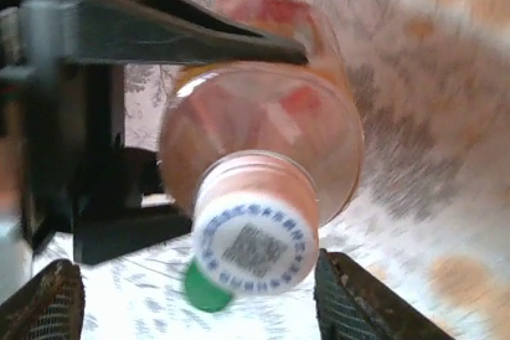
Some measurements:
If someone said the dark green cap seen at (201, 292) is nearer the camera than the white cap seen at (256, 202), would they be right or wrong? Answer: wrong
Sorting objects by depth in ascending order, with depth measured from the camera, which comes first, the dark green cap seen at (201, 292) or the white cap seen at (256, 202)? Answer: the white cap
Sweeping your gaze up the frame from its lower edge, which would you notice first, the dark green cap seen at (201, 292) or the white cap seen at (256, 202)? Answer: the dark green cap
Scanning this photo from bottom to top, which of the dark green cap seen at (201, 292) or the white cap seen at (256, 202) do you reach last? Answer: the white cap
